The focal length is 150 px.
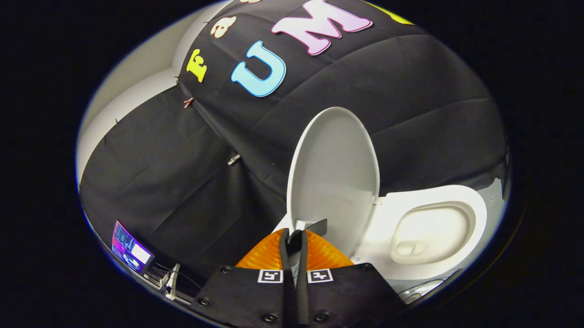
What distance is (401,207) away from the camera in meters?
0.393

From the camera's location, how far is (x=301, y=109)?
623 mm

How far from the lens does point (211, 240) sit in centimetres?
79.6

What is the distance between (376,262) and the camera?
0.319 metres

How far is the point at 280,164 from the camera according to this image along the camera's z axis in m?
1.004

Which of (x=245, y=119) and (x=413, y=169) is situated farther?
(x=245, y=119)

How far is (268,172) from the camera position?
1.089 m

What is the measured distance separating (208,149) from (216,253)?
853 mm

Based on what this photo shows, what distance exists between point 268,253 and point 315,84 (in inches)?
24.44

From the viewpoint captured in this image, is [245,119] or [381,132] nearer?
[381,132]

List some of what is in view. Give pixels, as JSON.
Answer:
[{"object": "bowl", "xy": [429, 234]}, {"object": "white toilet lid", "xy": [335, 173]}, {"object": "white seat", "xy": [472, 205]}, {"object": "small lit screen", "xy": [131, 249]}, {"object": "pale wall", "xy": [137, 86]}]

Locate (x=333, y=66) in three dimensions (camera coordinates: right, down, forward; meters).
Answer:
(0.138, -0.432, 0.406)

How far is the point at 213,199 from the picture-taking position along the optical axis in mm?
895

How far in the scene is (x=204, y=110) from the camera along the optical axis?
3.041 ft

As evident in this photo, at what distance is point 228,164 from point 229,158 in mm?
56

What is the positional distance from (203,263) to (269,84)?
1.326 meters

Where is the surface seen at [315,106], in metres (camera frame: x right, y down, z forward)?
(0.084, -0.309, 0.582)

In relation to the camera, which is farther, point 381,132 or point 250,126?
point 250,126
